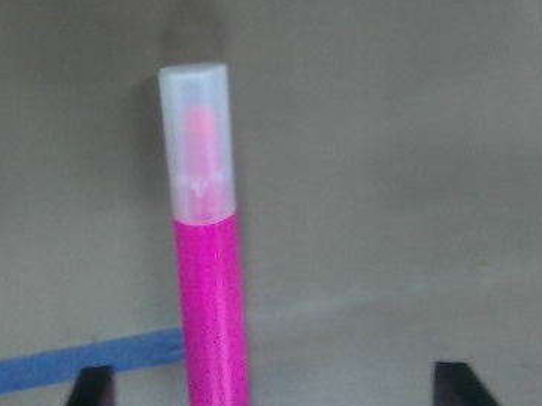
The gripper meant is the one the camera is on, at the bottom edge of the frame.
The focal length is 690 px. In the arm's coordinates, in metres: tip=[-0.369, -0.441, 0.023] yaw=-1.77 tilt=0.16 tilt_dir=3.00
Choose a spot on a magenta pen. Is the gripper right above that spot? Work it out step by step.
Magenta pen: pixel (194, 97)
Going straight down, the gripper lands at: (261, 323)
Offset right in the picture ~ -0.017 m
Offset up in the picture ~ 0.065 m
Picture right, in the arm's axes = (cos(yaw), sin(yaw)) = (cos(-1.77), sin(-1.77)) = (-0.198, -0.980)
Picture up, in the arm's axes = (-sin(yaw), cos(yaw)) = (0.980, -0.198)
Move = offset right * picture right + offset up * picture up = -0.017 * (-0.198, -0.980) + 0.065 * (0.980, -0.198) = (0.067, 0.004) m
Goal = tip + move = (-0.369, -0.441) + (0.067, 0.004) = (-0.302, -0.437) m
Length of the move = sqrt(0.067**2 + 0.004**2) = 0.067 m
Lined up (within 0.02 m)? 0.067 >= 0.02, so no
